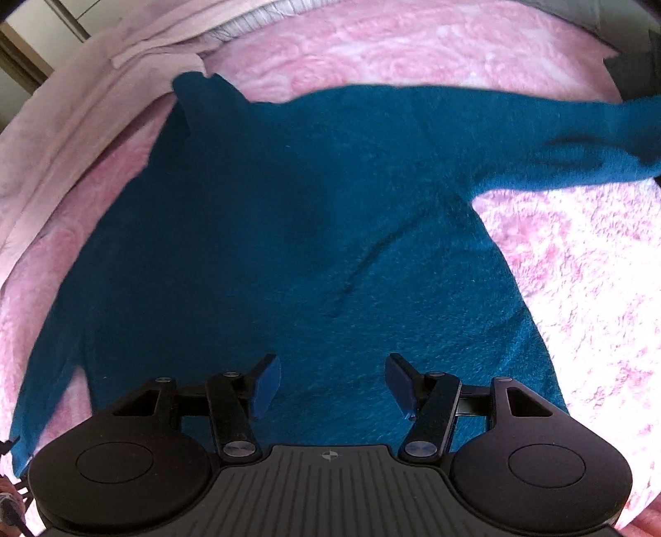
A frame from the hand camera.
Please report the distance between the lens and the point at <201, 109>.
Seen from the camera, the point at <201, 109> lies at a depth of 302 millimetres.

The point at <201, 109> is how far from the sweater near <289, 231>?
Taking depth into account, the sweater near <289, 231> and the point at <201, 109> are 213 millimetres apart.

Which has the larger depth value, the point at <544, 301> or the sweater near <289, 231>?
From the camera's viewpoint, the farther of the point at <544, 301> and the sweater near <289, 231> is the sweater near <289, 231>.

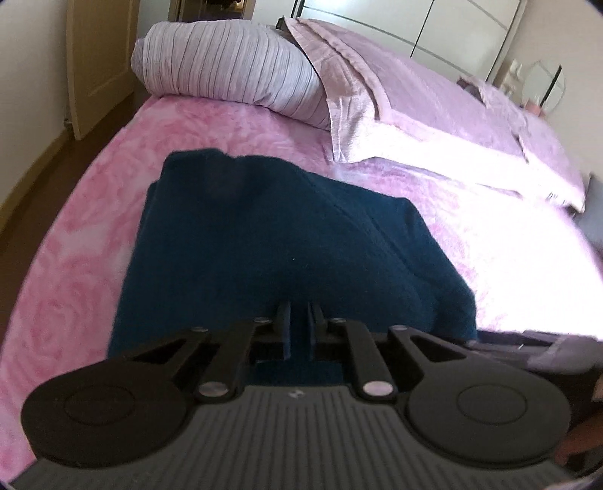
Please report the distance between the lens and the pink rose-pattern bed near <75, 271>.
Seen from the camera, the pink rose-pattern bed near <75, 271> lies at a depth of 185 millimetres.

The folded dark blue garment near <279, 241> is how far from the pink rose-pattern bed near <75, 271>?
Taking depth into account, the pink rose-pattern bed near <75, 271> and the folded dark blue garment near <279, 241> are 176 millimetres apart.

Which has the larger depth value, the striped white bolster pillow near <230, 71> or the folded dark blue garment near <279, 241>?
From the camera's viewpoint, the farther of the striped white bolster pillow near <230, 71> and the folded dark blue garment near <279, 241> is the striped white bolster pillow.

